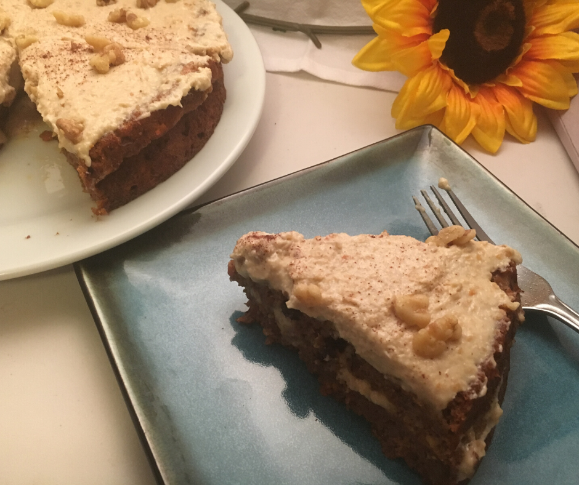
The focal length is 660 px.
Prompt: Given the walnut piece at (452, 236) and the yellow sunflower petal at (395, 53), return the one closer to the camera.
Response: The walnut piece

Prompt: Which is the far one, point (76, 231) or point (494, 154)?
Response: Point (494, 154)

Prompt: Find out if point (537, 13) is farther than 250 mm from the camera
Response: Yes

